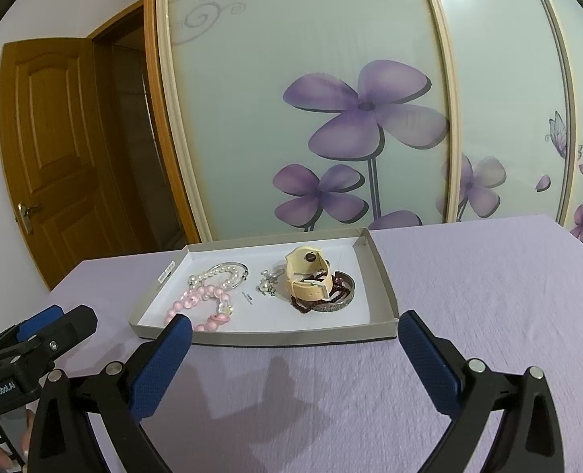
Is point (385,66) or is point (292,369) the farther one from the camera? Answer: Point (385,66) lies farther out.
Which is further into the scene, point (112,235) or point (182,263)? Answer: It's point (112,235).
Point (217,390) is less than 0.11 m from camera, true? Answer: no
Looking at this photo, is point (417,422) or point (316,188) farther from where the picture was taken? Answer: Point (316,188) is more distant.
